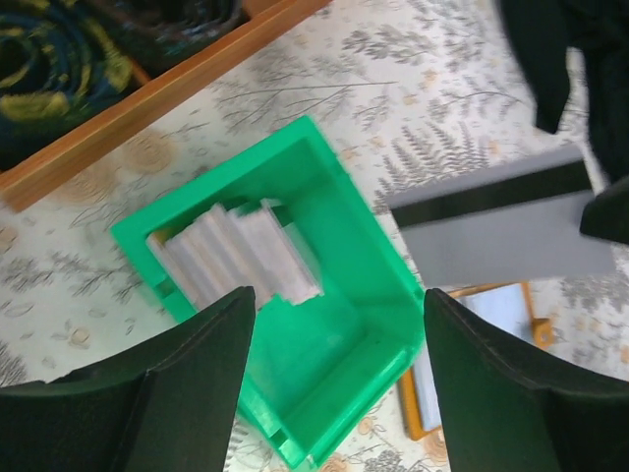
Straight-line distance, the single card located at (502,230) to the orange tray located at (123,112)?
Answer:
The distance of the single card located at (502,230) from the orange tray located at (123,112) is about 19 centimeters.
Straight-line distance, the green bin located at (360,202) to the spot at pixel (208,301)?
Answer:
The distance of the green bin located at (360,202) from the spot at pixel (208,301) is about 10 centimeters.
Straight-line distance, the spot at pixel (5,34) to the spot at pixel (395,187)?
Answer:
The distance of the spot at pixel (5,34) from the spot at pixel (395,187) is about 26 centimeters.
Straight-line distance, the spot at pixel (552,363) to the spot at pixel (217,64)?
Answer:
The distance of the spot at pixel (552,363) from the spot at pixel (217,64) is about 26 centimeters.
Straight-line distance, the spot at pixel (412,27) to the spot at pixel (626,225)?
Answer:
The distance of the spot at pixel (412,27) from the spot at pixel (626,225) is about 32 centimeters.
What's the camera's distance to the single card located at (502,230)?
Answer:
The single card located at (502,230) is at a depth of 16 centimeters.
